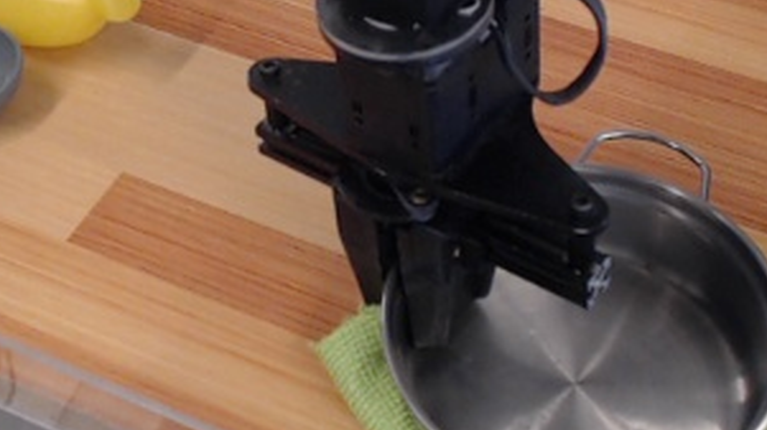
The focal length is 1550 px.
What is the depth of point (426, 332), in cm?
40.7
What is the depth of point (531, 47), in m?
0.379
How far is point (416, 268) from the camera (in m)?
0.388
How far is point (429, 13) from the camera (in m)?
0.331
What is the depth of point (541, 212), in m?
0.356
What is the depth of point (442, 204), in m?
0.380
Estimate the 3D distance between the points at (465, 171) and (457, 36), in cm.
4.5
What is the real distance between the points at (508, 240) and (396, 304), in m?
0.057
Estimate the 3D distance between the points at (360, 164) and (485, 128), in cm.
3.5
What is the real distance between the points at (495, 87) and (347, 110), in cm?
3.6
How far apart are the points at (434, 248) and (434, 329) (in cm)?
3.6
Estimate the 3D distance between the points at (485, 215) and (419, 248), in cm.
1.8
